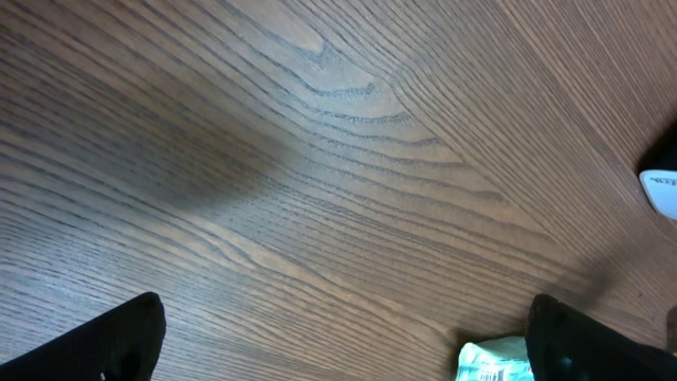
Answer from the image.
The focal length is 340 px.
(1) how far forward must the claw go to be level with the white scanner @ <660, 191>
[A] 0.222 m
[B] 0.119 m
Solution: [A]
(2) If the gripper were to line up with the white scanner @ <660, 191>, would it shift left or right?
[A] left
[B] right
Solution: [B]
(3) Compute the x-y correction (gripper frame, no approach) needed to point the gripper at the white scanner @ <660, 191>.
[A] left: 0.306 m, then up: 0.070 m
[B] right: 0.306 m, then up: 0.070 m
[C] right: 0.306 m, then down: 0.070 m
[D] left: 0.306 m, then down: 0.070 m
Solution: [C]
